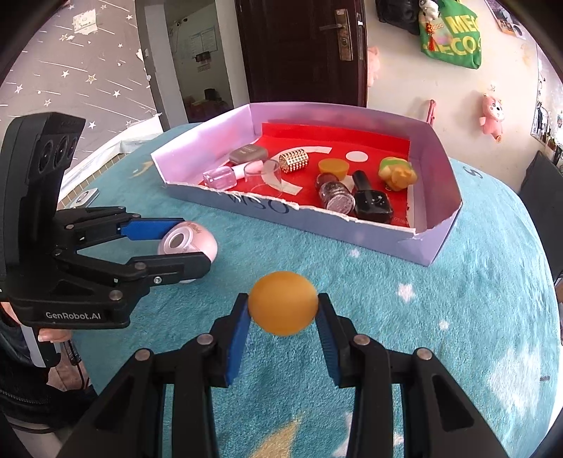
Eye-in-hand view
Would the amber egg-shaped ball need a longer hook than the gold studded roller to pull it in to the camera?
(a) yes
(b) no
(b) no
With only the camera's flash as light, would the black nail polish bottle at (x=371, y=203) receive more flash light than the amber egg-shaped ball?
(a) yes
(b) no
(b) no
If a spotlight sweeping sideways lit the black nail polish bottle at (x=371, y=203) first and then the amber egg-shaped ball, which way was it moving, left or right?
(a) right
(b) left
(b) left
In a vertically flipped version of this photo, is the black nail polish bottle at (x=371, y=203) on the left or right?
(a) left
(b) right
(b) right
